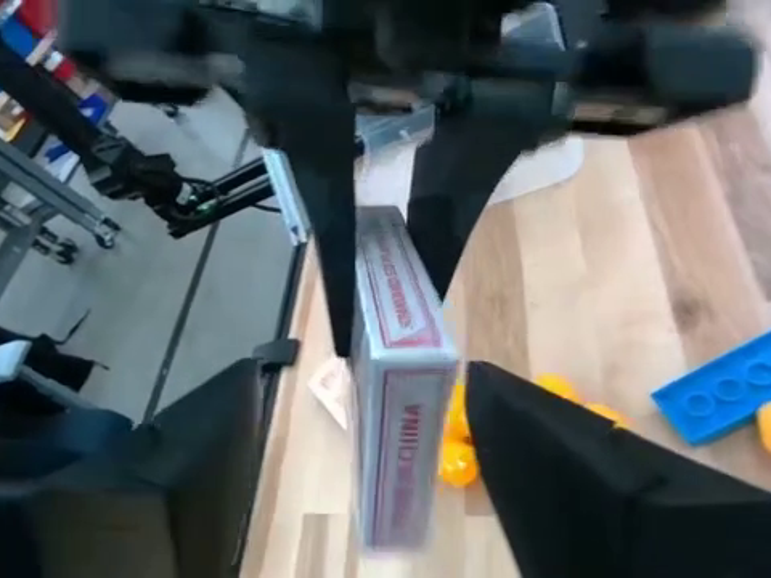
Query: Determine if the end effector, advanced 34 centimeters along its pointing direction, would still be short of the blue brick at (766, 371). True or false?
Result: false
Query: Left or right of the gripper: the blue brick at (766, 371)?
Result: I'm going with right.
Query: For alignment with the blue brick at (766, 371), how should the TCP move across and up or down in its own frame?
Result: Move the gripper 22.0 centimeters to the right and 7.6 centimeters down.
